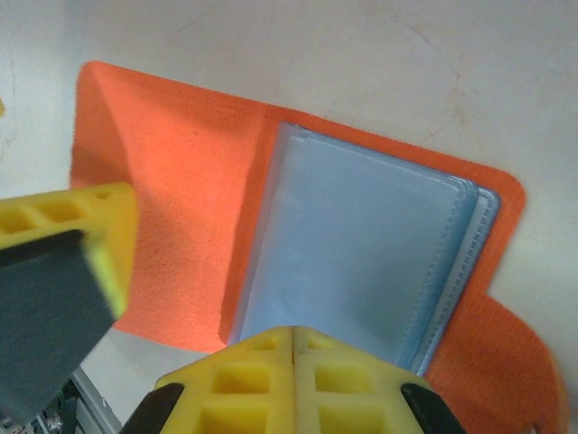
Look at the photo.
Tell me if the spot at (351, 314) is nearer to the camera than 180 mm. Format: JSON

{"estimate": true}

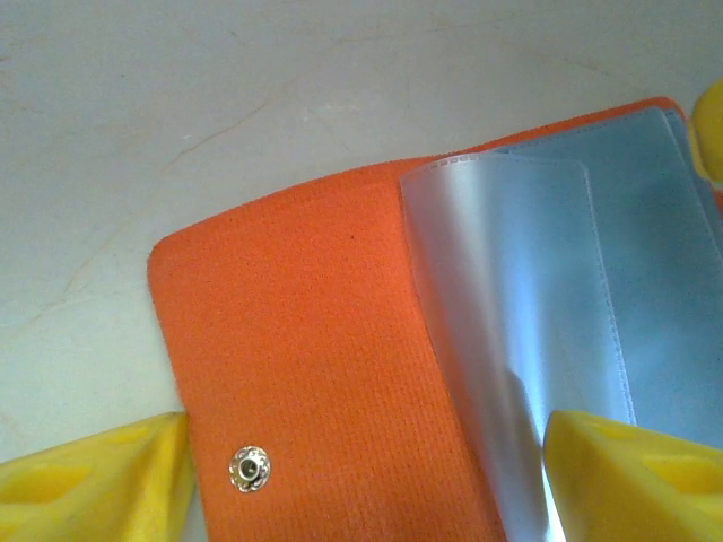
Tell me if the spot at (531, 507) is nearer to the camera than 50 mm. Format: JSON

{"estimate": false}

